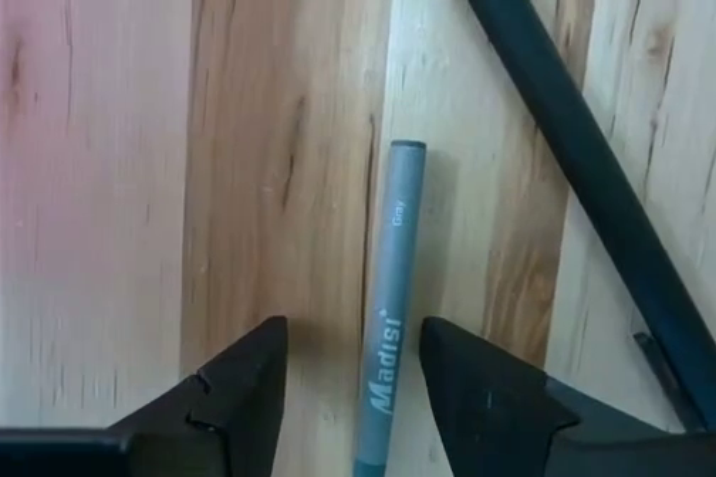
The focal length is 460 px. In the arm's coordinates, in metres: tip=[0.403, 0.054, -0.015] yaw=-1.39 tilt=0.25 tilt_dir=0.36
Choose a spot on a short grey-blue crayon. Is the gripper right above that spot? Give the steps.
Short grey-blue crayon: at (398, 220)
Spot straight below the gripper: (364, 339)
Error right in the picture ≈ 0.006 m
Error up in the picture ≈ 0.028 m
Picture right, in the arm's axes = (cos(yaw), sin(yaw)) = (cos(-1.39), sin(-1.39)) = (0.180, -0.984)
Picture up, in the arm's axes = (-sin(yaw), cos(yaw)) = (0.984, 0.180)
Move = error right × picture right + error up × picture up = 0.006 × (0.180, -0.984) + 0.028 × (0.984, 0.180) = (0.029, -0.001) m
New position = tip + move = (0.403, 0.054) + (0.029, -0.001) = (0.432, 0.053) m
Length of the move = √(0.029² + (-0.001)²) = 0.029 m
Lined up (within 0.02 m)? 0.029 ≥ 0.02, so no
